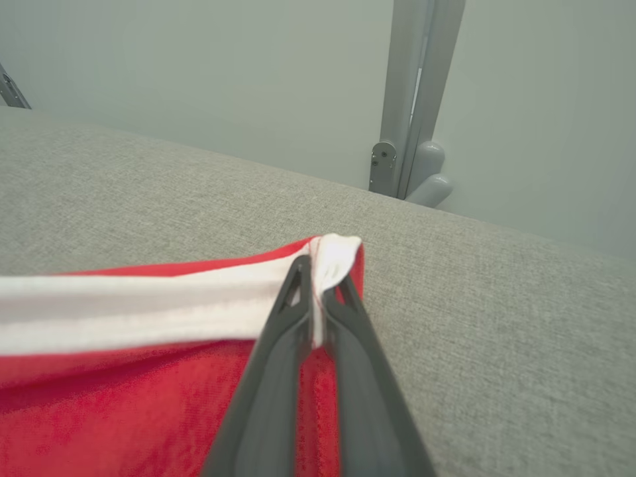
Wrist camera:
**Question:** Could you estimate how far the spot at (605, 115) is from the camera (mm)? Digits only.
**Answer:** 306

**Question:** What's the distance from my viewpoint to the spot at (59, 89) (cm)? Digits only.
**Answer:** 62.3

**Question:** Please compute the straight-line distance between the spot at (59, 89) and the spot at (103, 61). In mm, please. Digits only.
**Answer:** 187

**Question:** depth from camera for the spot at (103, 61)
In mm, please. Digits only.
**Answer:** 524

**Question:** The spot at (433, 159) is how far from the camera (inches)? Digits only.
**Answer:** 15.8

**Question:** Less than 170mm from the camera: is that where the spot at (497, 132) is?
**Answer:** no

